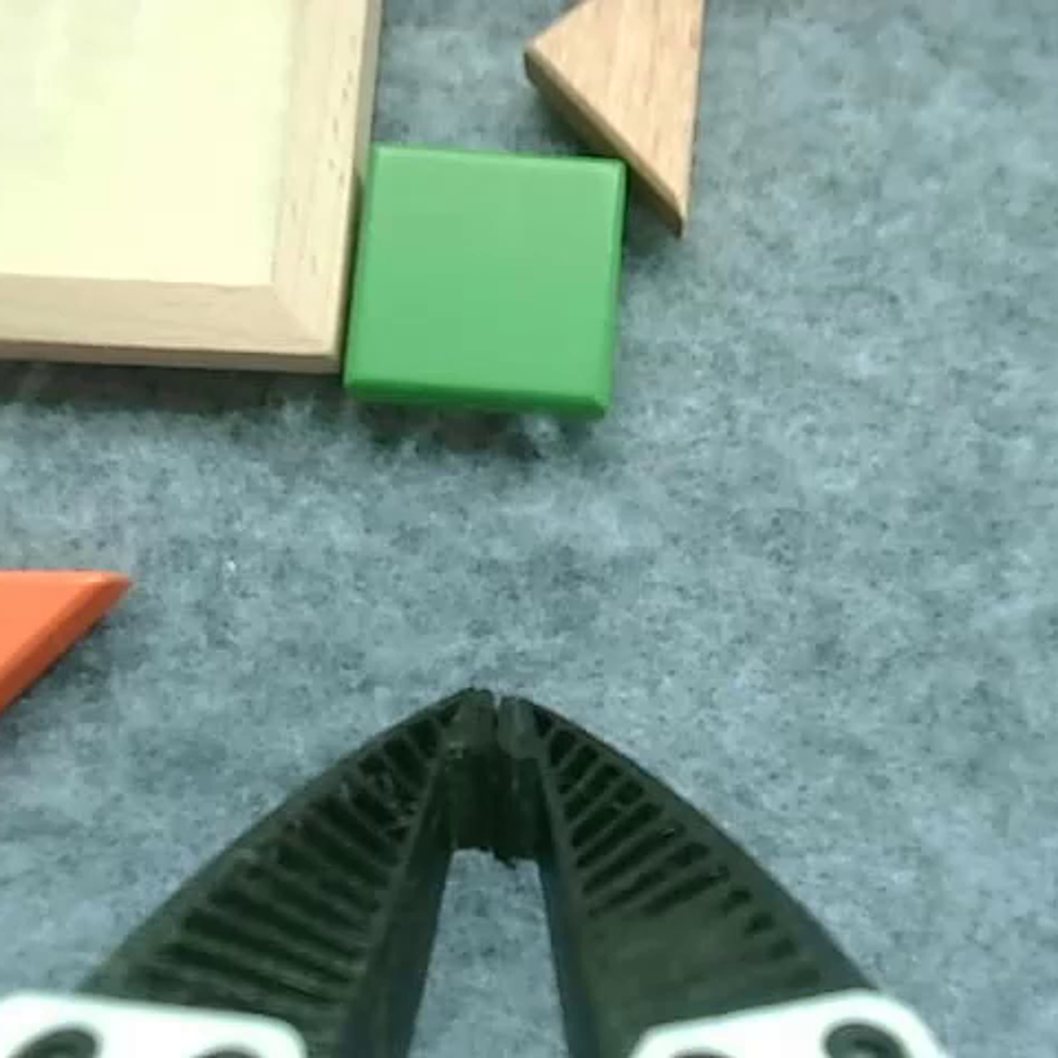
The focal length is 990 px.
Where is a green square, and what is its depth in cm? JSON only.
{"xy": [486, 276], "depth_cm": 13.2}
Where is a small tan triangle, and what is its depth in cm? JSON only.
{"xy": [613, 65], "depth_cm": 13.8}
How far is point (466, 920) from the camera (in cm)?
13.1
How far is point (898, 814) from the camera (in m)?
0.133
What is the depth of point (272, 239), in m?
0.137
